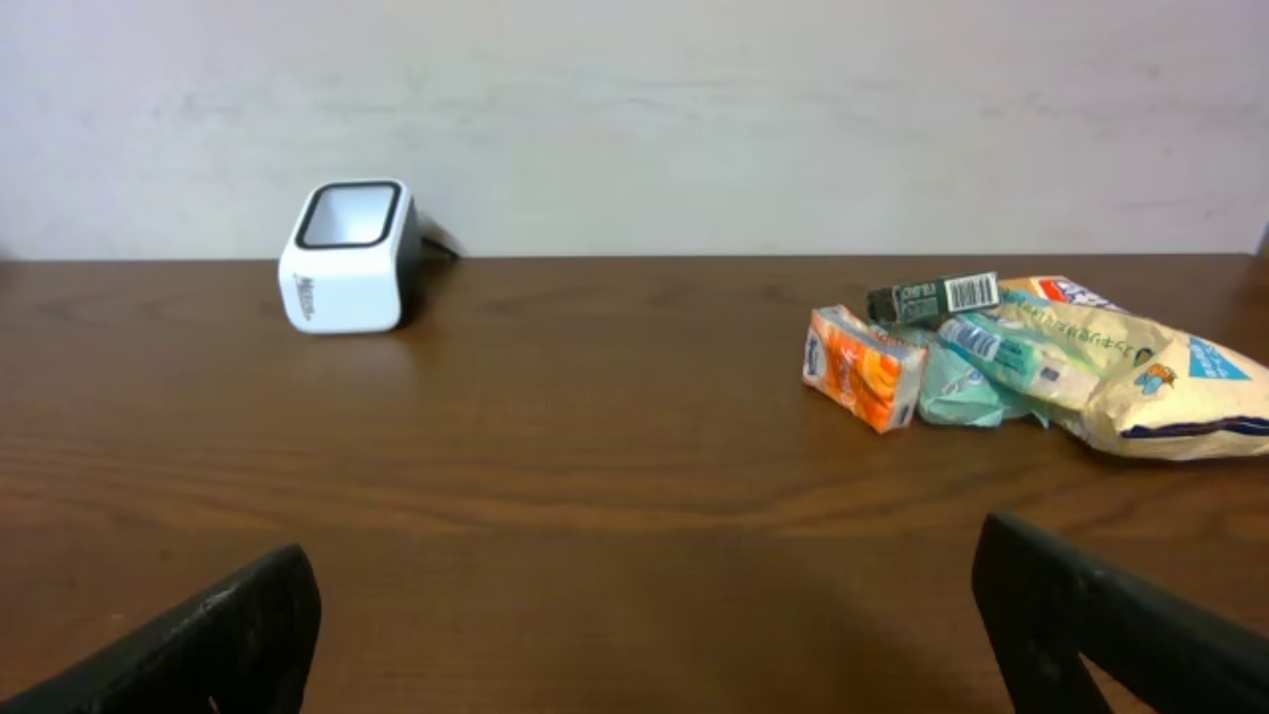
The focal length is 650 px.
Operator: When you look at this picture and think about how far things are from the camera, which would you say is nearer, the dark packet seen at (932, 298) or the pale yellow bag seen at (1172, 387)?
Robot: The pale yellow bag
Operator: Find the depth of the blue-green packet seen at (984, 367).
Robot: 14.3 inches
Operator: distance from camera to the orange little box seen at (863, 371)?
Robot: 14.5 inches
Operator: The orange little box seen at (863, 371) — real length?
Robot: 2.9 inches
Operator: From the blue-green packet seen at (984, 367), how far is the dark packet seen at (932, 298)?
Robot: 2.1 inches
